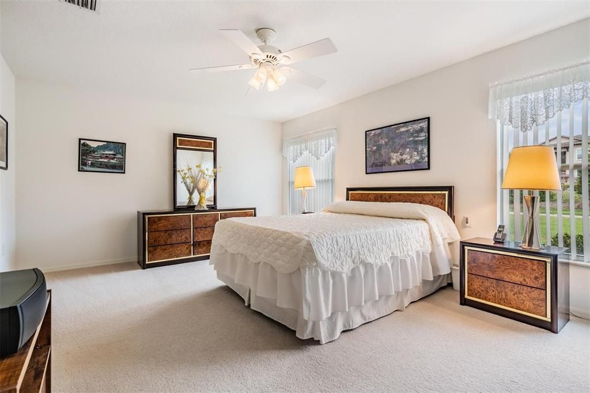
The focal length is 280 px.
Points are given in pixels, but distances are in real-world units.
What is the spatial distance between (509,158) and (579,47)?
43.9 inches

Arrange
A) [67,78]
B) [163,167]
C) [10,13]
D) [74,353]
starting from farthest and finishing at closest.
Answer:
[163,167]
[67,78]
[10,13]
[74,353]

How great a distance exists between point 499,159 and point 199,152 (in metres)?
4.29

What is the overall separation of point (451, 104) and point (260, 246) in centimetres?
274

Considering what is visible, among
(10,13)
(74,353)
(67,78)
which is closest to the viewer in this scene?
(74,353)

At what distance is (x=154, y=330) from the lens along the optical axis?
7.27 feet

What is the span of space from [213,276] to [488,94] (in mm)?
3774

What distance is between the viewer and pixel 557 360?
181 centimetres

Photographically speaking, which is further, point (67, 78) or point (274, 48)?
point (67, 78)

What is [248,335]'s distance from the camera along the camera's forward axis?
2.14 m

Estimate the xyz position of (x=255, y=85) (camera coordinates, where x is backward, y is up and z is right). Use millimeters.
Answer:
(-2596, 1014, -361)

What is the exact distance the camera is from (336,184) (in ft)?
15.7

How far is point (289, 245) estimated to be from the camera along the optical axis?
2.05m

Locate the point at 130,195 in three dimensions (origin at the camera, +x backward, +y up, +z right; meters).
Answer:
(-4.43, 0.01, -2.57)

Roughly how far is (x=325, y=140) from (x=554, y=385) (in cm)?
404

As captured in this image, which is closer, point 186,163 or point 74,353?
point 74,353

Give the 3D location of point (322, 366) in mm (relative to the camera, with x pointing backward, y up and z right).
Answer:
(-1758, -1050, 173)

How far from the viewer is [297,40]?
2.69 m

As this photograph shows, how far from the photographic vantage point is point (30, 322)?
0.78 m

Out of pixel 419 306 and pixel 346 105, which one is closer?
pixel 419 306

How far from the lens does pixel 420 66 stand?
3318mm

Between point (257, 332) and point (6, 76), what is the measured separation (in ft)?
13.1

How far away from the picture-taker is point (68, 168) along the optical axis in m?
3.98
